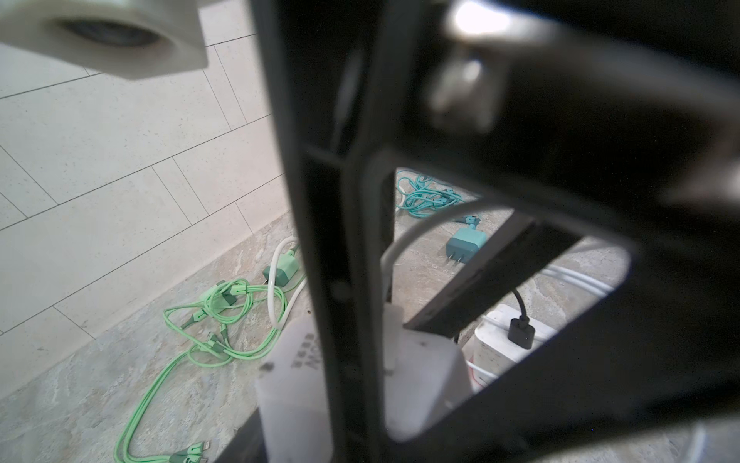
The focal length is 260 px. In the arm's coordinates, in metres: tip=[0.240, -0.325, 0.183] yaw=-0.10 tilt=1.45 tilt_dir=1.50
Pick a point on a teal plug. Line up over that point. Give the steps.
Teal plug: at (289, 266)
Where the gripper would land: below the image
Gap right in the image ~ -0.147 m
Gap up in the image ~ 0.290 m
Image right, in the arm's axes = (cos(yaw), sin(yaw)) = (cos(-0.10), sin(-0.10)) = (0.995, -0.100)
Image up, in the arm's axes = (-sin(yaw), cos(yaw)) = (0.100, 0.995)
Move = gap right * image right + gap up * image up = -0.147 * (0.995, -0.100) + 0.290 * (0.100, 0.995) = (-0.117, 0.303) m
Target = tip + move = (0.240, -0.325) + (-0.117, 0.303) = (0.123, -0.022) m
Distance to move = sqrt((-0.117)**2 + 0.303**2) = 0.325 m
Lined up already (within 0.02 m)? 0.325 >= 0.02, so no
